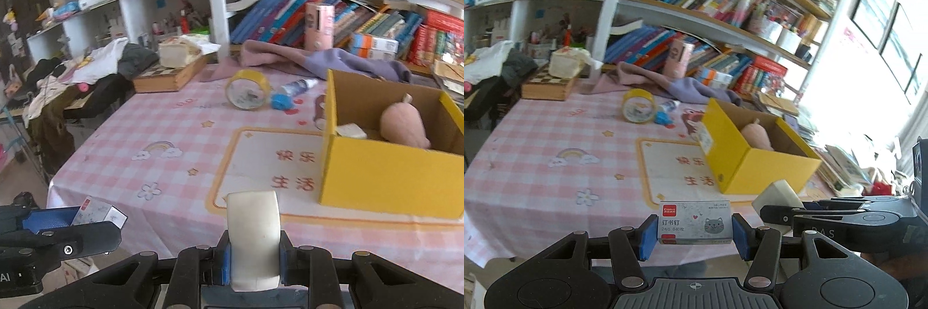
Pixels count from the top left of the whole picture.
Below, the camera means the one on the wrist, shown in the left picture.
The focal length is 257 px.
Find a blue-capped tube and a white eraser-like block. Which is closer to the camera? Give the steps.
Blue-capped tube: at (292, 92), depth ≈ 56.3 cm
White eraser-like block: at (254, 239), depth ≈ 12.0 cm
Comparison: 12.0 < 56.3
Answer: white eraser-like block
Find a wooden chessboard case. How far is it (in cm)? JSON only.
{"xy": [169, 78], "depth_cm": 62.4}
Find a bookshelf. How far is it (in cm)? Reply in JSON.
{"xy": [364, 27], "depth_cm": 65.2}
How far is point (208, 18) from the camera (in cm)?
82.9
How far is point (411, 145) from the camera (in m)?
0.366
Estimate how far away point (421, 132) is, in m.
0.363
